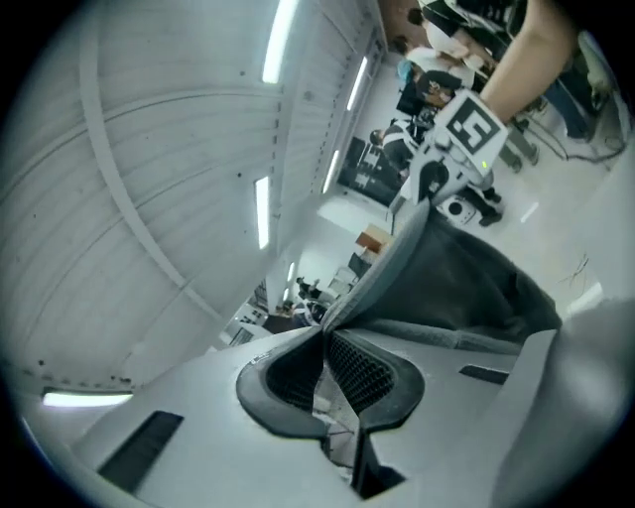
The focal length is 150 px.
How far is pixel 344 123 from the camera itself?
128.39 inches

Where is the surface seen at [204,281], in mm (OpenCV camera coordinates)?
(-1796, 438, 1958)

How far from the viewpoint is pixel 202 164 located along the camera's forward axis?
113.3 cm

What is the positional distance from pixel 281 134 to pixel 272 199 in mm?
1172

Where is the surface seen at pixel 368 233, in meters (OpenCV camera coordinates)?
(1.256, -0.515, 3.856)

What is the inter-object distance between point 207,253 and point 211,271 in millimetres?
380

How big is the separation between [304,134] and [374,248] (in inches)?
124.25

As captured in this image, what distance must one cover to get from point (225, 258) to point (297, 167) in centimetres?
227.8

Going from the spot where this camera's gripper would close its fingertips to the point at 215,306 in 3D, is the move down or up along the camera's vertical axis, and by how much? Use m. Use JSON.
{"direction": "down", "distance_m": 0.987}

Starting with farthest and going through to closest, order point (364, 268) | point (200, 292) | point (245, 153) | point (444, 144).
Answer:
1. point (364, 268)
2. point (200, 292)
3. point (245, 153)
4. point (444, 144)

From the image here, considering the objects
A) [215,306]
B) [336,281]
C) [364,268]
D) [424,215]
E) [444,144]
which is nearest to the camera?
[444,144]

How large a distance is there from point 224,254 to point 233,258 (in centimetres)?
28.7

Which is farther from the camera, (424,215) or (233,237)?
(233,237)

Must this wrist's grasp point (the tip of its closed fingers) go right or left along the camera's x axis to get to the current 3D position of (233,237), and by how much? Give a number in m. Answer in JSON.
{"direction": "left", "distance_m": 1.412}

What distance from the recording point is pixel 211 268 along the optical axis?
6.560ft

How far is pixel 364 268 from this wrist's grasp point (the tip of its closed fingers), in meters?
3.70

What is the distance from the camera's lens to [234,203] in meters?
1.87

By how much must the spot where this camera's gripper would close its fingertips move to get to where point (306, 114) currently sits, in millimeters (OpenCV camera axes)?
(-273, -2484, 1956)

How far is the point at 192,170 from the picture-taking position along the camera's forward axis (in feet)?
3.51

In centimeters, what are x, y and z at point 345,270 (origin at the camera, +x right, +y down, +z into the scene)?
(78.2, 55.3, 471.0)

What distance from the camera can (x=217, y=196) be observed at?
1535 millimetres

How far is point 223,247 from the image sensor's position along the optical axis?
207.2cm

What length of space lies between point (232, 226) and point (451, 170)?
245.2 centimetres

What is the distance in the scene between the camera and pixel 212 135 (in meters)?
1.04

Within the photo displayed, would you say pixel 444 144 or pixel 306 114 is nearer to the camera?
pixel 444 144

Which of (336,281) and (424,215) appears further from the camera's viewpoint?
(336,281)

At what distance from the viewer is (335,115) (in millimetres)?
2792
